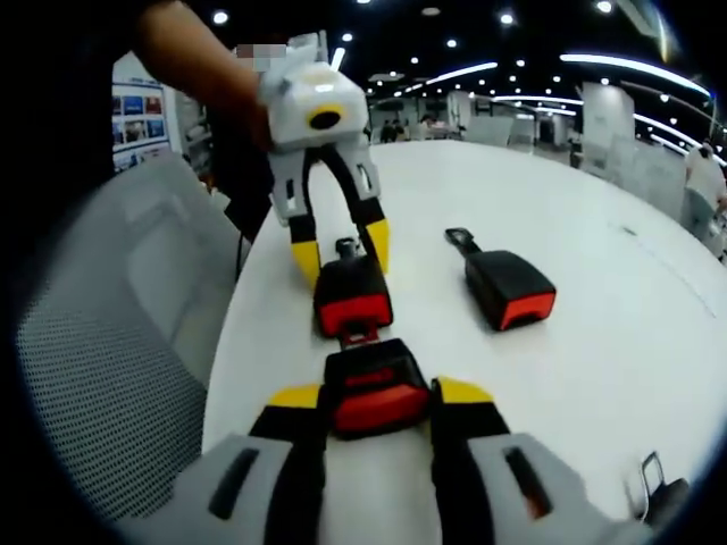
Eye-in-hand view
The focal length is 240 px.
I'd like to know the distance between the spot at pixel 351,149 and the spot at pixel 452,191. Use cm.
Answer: It comes to 27.8 cm.
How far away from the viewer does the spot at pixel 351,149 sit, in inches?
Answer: The spot at pixel 351,149 sits about 7.3 in away.
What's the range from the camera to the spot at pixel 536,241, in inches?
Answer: Roughly 9.2 in.
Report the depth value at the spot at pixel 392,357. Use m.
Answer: It's 0.117 m away.
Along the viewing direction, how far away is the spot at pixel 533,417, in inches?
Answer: 3.6 in, roughly.
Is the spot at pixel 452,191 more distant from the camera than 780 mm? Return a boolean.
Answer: false
